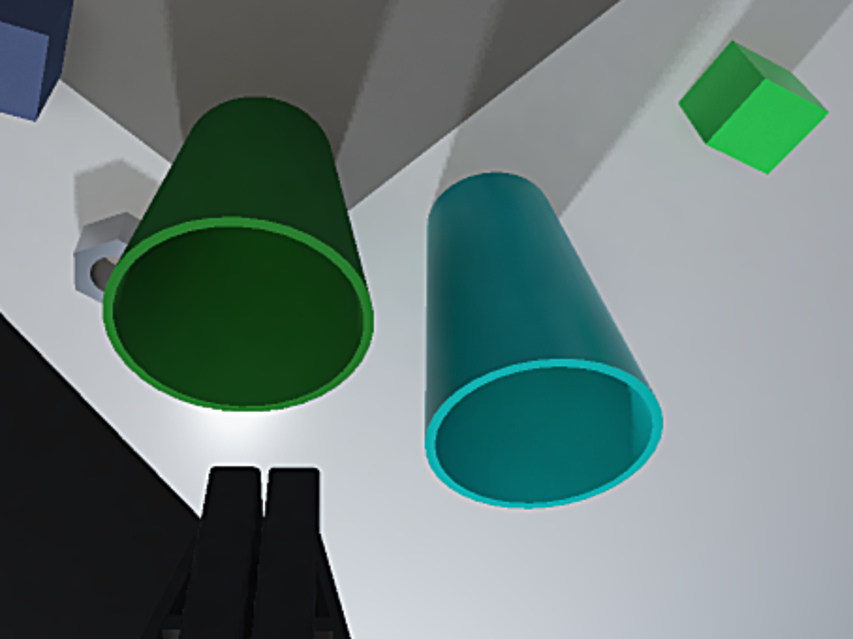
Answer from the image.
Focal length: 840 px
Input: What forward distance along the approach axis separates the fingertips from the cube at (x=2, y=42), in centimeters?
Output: 15.3 cm
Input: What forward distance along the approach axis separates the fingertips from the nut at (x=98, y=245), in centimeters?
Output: 18.1 cm
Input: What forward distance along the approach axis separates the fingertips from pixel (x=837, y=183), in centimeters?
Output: 19.9 cm
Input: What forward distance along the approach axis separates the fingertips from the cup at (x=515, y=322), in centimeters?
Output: 11.1 cm
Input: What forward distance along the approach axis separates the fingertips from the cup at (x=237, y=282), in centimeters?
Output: 16.3 cm
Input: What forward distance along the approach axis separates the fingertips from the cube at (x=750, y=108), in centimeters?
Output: 16.5 cm
